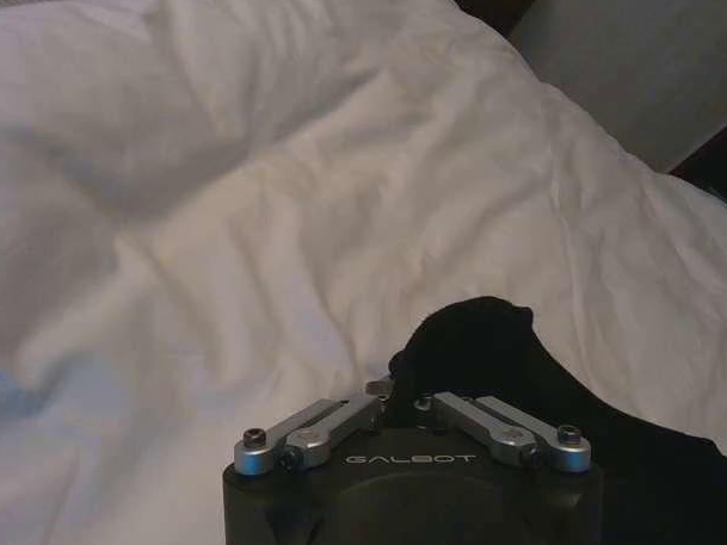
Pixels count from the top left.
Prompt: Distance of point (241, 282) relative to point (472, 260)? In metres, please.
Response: My estimate is 0.22 m.

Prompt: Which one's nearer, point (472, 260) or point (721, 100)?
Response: Point (472, 260) sits closer.

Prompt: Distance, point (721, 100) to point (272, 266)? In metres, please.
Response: About 3.58 m, straight-line.

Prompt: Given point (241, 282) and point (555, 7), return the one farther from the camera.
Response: Point (555, 7) is the more distant one.

